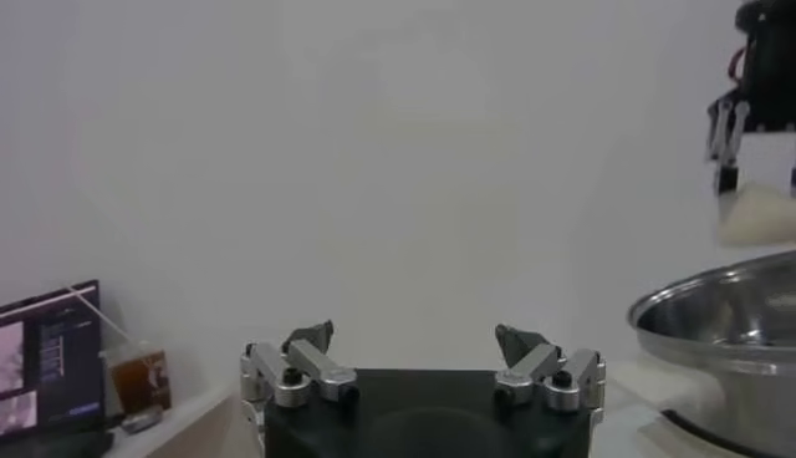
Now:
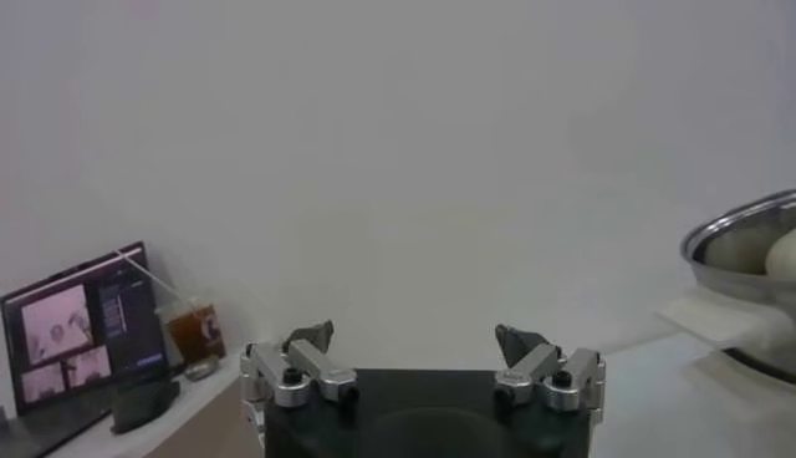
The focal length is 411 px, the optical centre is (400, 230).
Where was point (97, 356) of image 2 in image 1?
[24, 403]
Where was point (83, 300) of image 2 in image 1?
[21, 339]
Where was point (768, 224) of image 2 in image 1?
[702, 301]
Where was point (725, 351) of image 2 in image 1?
[667, 416]
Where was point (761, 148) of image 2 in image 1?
[699, 231]
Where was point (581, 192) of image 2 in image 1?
[541, 259]
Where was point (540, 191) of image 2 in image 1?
[503, 256]
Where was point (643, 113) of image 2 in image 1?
[597, 191]
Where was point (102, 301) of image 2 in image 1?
[42, 341]
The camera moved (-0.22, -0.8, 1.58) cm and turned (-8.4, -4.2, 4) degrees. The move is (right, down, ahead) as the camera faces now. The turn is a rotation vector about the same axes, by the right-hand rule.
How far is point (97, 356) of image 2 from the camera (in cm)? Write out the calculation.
In image 1: (24, 403)
Lens distortion: small
Without the rotation = (24, 403) rotated by (8.4, 4.2, -4) degrees = (102, 350)
Shift in y = 350 - 356 = -6 px, too small to triangulate
Depth ~ 77.3 cm
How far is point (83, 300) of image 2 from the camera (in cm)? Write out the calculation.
In image 1: (21, 339)
Lens distortion: small
Without the rotation = (21, 339) rotated by (8.4, 4.2, -4) degrees = (89, 295)
Shift in x = 89 - 83 = 6 px, too small to triangulate
Depth ~ 80.0 cm
